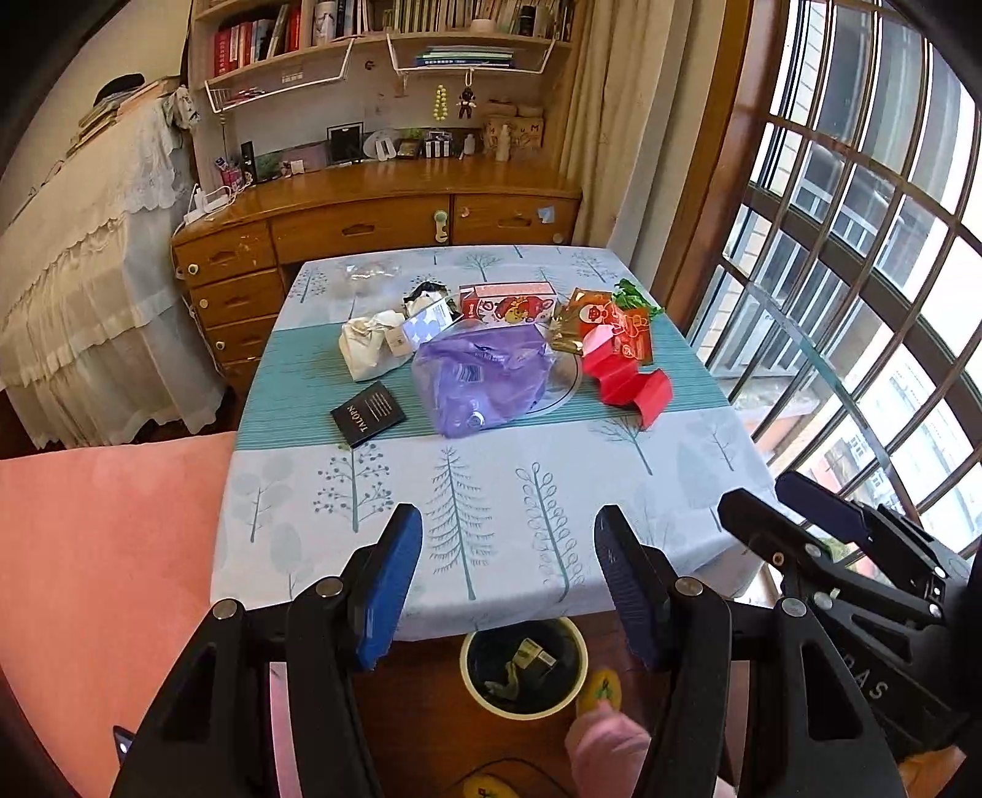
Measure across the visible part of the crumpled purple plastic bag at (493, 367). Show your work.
Physical span ≈ 14.5 cm
Opposite edges: (422, 403), (546, 341)
Span in the image = sqrt((546 - 422)^2 + (403 - 341)^2) = 139 px
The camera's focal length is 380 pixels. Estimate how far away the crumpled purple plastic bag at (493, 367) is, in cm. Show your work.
Depth = focal length * physical span / span in the image = 380 * 14.5 / 139 = 39.6 cm
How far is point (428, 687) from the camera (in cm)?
74.1
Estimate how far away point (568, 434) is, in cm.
43.1
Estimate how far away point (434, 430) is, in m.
0.418
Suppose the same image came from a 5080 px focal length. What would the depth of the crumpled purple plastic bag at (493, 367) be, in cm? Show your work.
Depth = focal length * physical span / span in the image = 5080 * 14.5 / 139 = 529.9 cm
